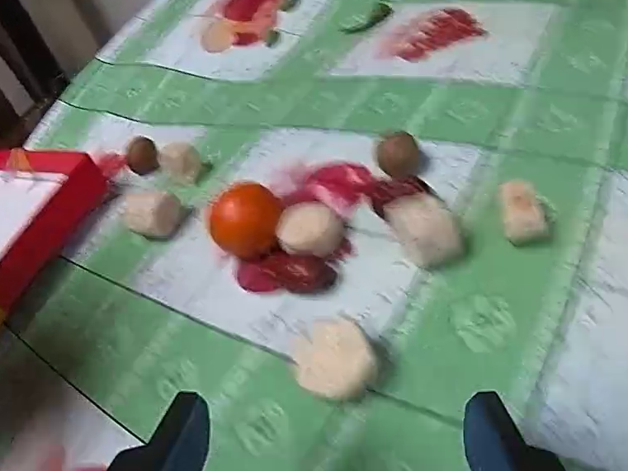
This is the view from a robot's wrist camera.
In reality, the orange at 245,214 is three centimetres wide.
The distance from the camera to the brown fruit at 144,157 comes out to thirty-one centimetres.
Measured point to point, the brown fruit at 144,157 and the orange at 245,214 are fourteen centimetres apart.
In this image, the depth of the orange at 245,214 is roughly twenty-one centimetres.
